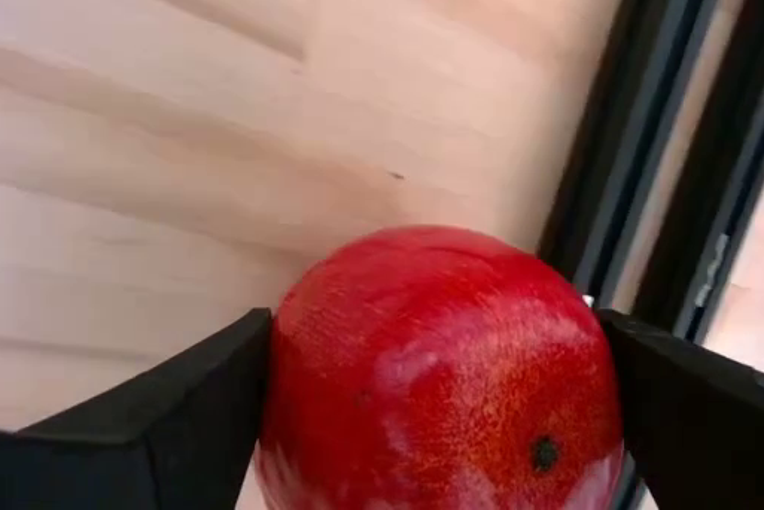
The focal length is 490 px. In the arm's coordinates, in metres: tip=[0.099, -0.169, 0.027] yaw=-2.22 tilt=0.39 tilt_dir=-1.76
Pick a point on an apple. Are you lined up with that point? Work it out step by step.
Apple: at (434, 369)
Spot straight below the gripper: (440, 328)
Offset right in the picture ≈ -0.016 m
Offset up in the picture ≈ 0.006 m, after correcting for the viewing angle (in raw pixels, the point is below the landing spot)
Picture right, in the arm's axes = (cos(yaw), sin(yaw)) = (cos(-2.22), sin(-2.22)) = (-0.605, -0.797)
Picture up, in the arm's axes = (-sin(yaw), cos(yaw)) = (0.797, -0.605)
Move = offset right × picture right + offset up × picture up = -0.016 × (-0.605, -0.797) + 0.006 × (0.797, -0.605) = (0.014, 0.009) m
New position = tip + move = (0.099, -0.169) + (0.014, 0.009) = (0.113, -0.160) m
Distance to move = √(0.014² + 0.009²) = 0.017 m
Lined up (within 0.02 m)? 0.017 < 0.02, so yes
